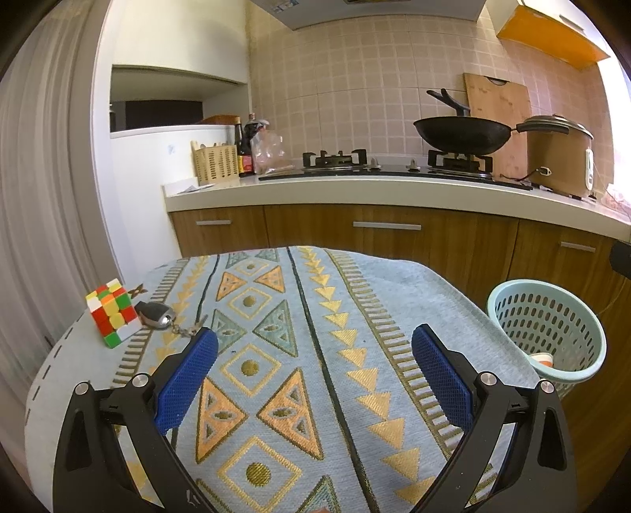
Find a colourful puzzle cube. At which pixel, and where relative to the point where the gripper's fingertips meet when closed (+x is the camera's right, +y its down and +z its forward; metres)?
(112,318), offset (-0.231, 0.030, 0.069)

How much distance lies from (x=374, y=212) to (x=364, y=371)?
14.18 inches

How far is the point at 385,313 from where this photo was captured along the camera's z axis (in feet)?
0.846

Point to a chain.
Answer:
[156,316]

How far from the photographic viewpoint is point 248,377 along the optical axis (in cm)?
18.8

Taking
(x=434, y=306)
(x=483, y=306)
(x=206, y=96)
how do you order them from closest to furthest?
(x=434, y=306) → (x=483, y=306) → (x=206, y=96)

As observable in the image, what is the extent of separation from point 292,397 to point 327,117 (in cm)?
107.1

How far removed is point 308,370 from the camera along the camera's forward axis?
194 millimetres

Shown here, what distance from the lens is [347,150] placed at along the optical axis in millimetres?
974

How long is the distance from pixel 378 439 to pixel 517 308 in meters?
0.445

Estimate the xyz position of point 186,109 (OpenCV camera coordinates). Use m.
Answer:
(-0.699, -0.828, 0.989)

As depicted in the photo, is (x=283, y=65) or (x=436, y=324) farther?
(x=283, y=65)

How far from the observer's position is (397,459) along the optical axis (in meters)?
0.112

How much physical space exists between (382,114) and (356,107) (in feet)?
0.381

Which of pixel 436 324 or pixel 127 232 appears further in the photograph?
pixel 127 232

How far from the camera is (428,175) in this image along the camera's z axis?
1.570 feet

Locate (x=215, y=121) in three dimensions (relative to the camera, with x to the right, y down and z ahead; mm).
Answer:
(-444, -626, 887)

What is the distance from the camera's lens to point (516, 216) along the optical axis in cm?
35.0

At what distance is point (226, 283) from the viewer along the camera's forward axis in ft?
1.078

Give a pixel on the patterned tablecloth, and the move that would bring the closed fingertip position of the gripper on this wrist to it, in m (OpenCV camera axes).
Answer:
(276, 355), offset (-0.036, 0.052, 0.080)
